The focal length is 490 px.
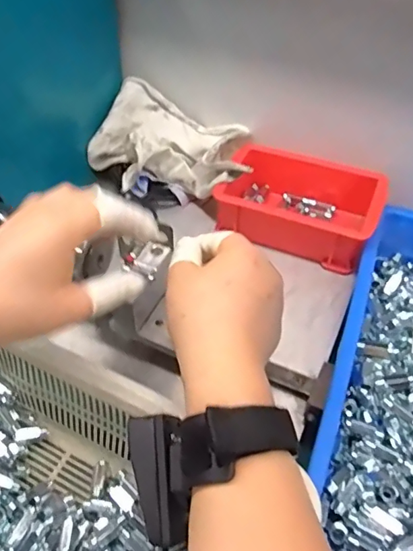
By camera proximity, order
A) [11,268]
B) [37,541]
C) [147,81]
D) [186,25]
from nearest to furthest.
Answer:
[11,268] → [37,541] → [186,25] → [147,81]

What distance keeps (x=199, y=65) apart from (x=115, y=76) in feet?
0.300

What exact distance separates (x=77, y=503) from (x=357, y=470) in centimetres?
20.0

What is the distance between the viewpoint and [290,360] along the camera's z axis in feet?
1.331

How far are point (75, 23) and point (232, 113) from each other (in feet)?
0.579

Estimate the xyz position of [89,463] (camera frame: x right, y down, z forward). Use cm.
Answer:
(-9.1, 14.7, 37.0)

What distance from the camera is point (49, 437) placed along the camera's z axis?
37.9 centimetres

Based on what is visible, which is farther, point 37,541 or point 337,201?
point 337,201

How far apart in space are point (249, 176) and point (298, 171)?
0.163ft

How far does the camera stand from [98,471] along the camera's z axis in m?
0.358

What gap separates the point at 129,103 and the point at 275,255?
0.762 feet

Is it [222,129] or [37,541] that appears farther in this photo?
[222,129]

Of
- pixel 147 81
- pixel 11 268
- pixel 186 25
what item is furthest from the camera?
pixel 147 81

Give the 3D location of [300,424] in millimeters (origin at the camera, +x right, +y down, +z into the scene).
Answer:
(70, 114, 378)

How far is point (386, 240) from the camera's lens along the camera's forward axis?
1.656ft

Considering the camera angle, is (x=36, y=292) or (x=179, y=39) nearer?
(x=36, y=292)

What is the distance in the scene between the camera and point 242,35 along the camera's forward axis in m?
0.477

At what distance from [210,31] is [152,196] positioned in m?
0.168

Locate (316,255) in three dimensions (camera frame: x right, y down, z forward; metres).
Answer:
(0.104, -0.018, 0.484)

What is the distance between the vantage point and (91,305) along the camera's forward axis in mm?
286

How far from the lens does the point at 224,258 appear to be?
0.296m

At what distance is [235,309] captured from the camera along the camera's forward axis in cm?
27.8

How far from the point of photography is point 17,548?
30.9 cm
